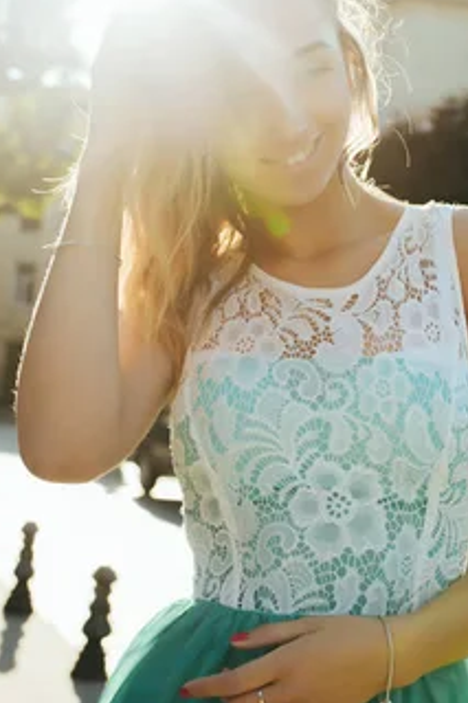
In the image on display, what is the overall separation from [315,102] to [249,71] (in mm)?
107

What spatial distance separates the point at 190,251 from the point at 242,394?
320 mm

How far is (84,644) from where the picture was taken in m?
8.28

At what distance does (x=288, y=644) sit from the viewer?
1770 millimetres

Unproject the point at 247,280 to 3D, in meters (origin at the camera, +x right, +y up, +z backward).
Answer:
(0.02, 0.11, -2.18)

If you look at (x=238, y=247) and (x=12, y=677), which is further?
(x=12, y=677)

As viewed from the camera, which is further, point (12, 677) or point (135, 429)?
point (12, 677)

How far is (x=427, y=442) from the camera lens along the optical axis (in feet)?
6.35

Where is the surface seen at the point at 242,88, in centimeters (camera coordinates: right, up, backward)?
(1, 38, -203)

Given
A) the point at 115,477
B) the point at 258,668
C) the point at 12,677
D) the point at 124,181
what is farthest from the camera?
the point at 115,477

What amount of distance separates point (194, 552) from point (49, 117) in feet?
67.3

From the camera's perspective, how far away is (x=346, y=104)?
2081 mm

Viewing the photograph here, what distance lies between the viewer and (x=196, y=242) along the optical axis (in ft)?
7.34

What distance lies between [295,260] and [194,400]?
295mm

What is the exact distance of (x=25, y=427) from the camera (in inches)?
77.6

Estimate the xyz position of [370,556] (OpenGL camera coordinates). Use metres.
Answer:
(0.19, -0.29, -1.96)

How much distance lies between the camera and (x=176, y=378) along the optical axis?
2192mm

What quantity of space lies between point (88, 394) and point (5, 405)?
57112 millimetres

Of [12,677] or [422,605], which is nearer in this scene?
[422,605]

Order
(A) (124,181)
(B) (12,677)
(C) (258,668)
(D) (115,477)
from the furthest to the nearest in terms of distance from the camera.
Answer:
1. (D) (115,477)
2. (B) (12,677)
3. (A) (124,181)
4. (C) (258,668)

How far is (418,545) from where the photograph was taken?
1.97 m

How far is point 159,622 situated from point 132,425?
285 mm

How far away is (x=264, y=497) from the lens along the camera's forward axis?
199cm
